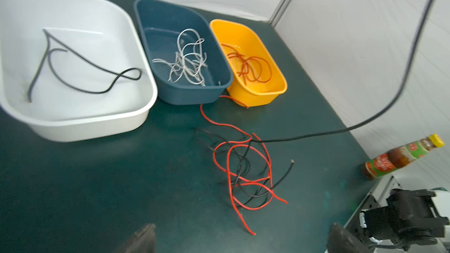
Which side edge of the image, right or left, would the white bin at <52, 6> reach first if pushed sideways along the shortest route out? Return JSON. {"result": "left"}
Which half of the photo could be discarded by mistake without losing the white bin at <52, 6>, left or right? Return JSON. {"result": "right"}
